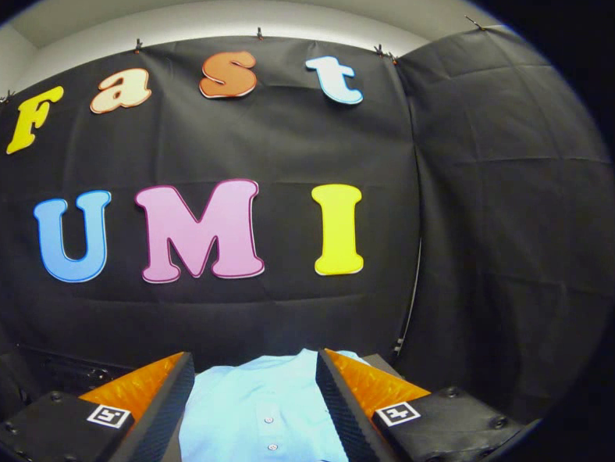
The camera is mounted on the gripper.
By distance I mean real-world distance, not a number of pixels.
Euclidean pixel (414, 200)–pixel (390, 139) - 0.25 metres
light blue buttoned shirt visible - Yes
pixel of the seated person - Seated person not visible
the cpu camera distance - Cpu not visible
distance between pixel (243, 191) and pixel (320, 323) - 0.49 metres
